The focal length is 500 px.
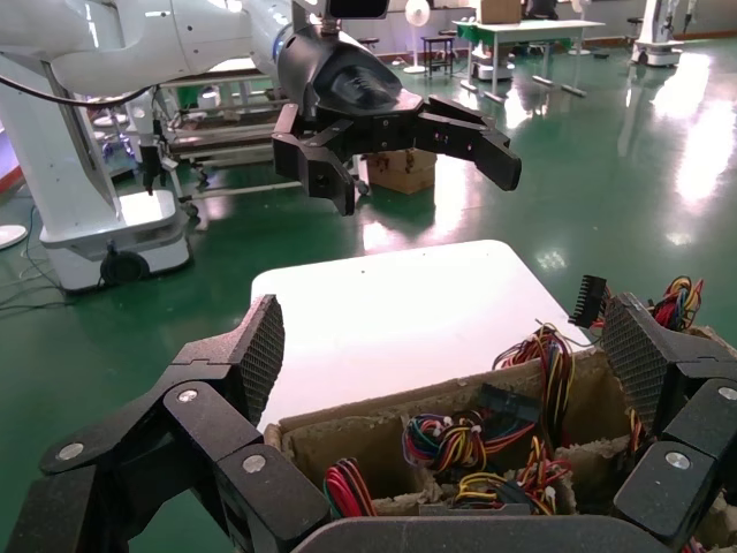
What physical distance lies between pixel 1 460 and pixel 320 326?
1.29 meters

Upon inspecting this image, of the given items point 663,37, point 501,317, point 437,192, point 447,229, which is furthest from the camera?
point 663,37

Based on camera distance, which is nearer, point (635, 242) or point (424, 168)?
point (635, 242)

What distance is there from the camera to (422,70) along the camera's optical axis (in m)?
6.65

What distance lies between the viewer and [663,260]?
2.33 meters

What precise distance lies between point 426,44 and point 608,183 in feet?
14.69

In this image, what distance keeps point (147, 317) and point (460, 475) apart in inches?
80.25

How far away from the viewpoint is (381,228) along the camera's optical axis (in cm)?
275.9

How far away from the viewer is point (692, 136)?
3765mm

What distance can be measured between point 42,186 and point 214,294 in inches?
29.39

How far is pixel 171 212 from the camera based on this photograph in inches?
89.75

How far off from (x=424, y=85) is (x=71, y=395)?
520.2cm

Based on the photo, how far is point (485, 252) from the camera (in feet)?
3.62

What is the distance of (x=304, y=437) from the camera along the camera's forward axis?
0.39 metres

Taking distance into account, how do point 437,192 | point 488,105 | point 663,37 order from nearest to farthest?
point 437,192
point 488,105
point 663,37

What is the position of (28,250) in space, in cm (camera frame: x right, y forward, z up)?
(-178.3, 278.0, 13.5)

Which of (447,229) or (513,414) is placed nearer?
(513,414)

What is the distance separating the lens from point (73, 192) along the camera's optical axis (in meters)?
1.97

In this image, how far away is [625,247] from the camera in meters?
2.45

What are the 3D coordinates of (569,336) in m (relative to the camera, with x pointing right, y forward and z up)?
(0.340, 0.822, -0.102)

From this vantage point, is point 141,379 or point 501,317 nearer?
point 501,317

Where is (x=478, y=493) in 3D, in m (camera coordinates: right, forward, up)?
(0.074, 0.329, -0.145)

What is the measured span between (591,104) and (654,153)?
1.46 metres
